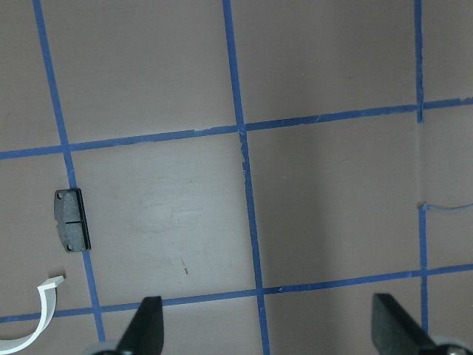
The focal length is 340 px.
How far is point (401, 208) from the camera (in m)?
0.485
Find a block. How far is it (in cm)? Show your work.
Pixel: (72, 220)
Edges: (65, 189), (76, 252)
Size in the image = √((76 − 65)² + (252 − 189)²) = 64 px
Real size ≈ 9.0 cm
Depth = focal length × real size ÷ size in the image = 340 × 9.0 ÷ 64 = 47.8 cm
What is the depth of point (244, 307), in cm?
50.6
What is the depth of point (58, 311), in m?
0.503
